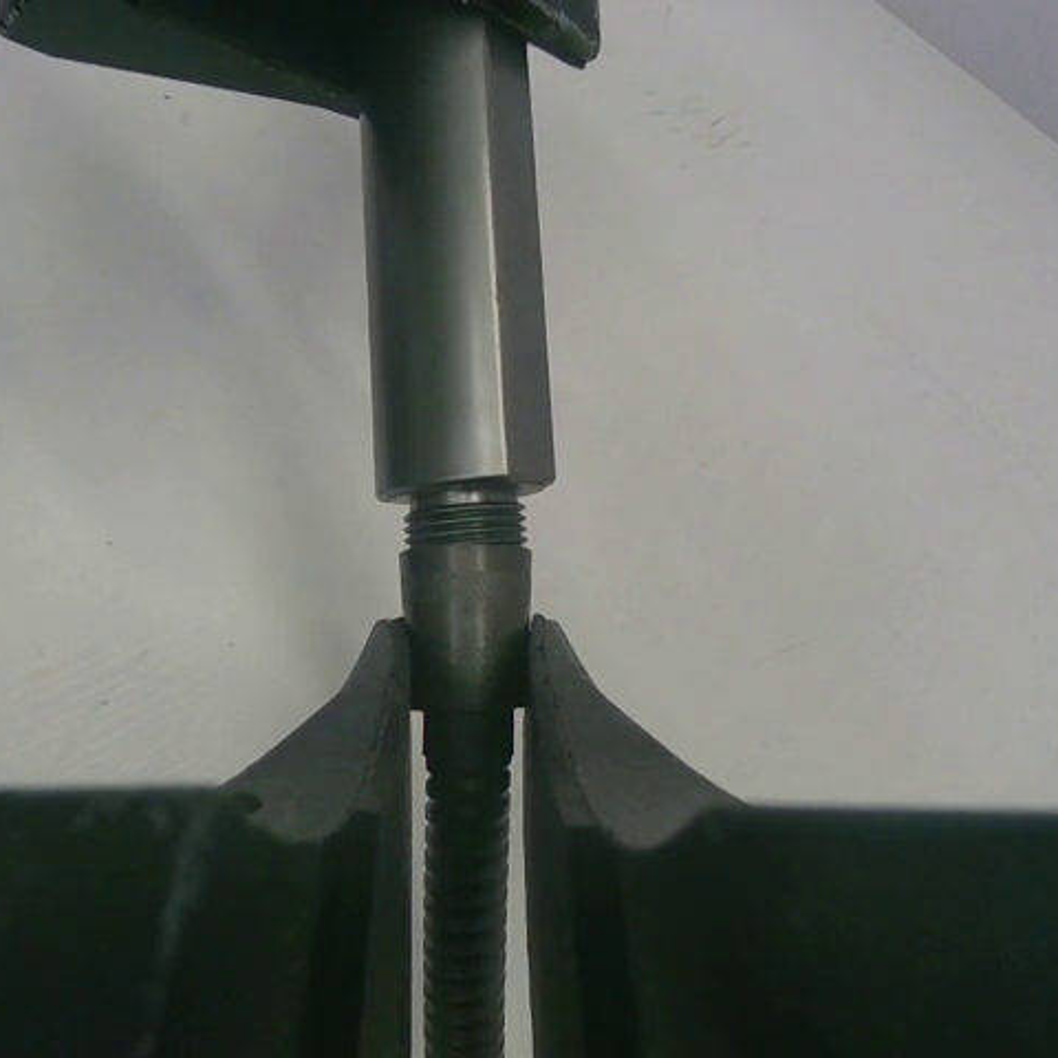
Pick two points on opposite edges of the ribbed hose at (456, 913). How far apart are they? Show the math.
True size ≈ 1.2 cm
Opposite edges: (427, 913), (506, 914)
Size in pixels = √((506 - 427)² + (914 - 913)²) = 79 px
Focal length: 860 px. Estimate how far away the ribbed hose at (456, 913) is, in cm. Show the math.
Distance = focal length · true size / size in pixels = 860 · 1.2 / 79 = 13.1 cm
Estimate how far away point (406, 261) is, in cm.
13.7
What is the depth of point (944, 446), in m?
0.367
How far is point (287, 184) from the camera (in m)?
0.358
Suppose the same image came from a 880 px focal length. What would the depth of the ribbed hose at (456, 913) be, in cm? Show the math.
Distance = focal length · true size / size in pixels = 880 · 1.2 / 79 = 13.4 cm
